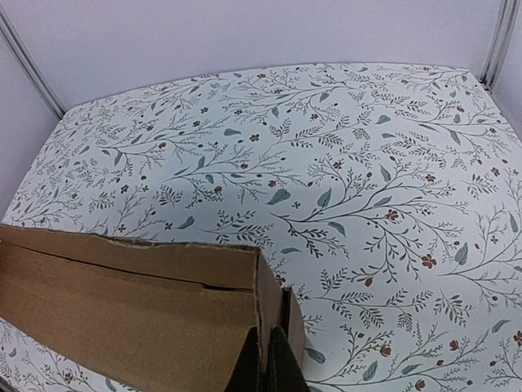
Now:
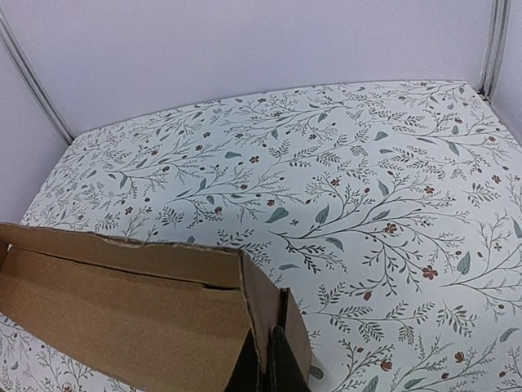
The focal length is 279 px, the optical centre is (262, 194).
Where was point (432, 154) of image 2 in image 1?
[434, 142]
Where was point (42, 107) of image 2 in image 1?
[31, 81]
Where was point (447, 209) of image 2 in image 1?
[447, 199]
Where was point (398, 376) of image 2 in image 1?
[396, 362]
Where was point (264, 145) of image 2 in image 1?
[265, 123]
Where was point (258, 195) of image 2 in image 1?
[258, 175]
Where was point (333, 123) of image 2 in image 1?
[336, 104]
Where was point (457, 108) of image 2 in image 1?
[459, 96]
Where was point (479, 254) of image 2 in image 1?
[477, 245]
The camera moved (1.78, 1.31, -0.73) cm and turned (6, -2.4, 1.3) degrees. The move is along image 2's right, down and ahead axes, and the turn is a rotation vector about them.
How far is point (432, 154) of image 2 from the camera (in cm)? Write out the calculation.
Same point in image 1: (434, 142)
Lens distortion: too large to triangulate
Depth ≈ 38.2 cm
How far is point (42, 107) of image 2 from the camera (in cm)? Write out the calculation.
Same point in image 1: (31, 81)
Lens distortion: too large to triangulate
Depth ≈ 63.9 cm
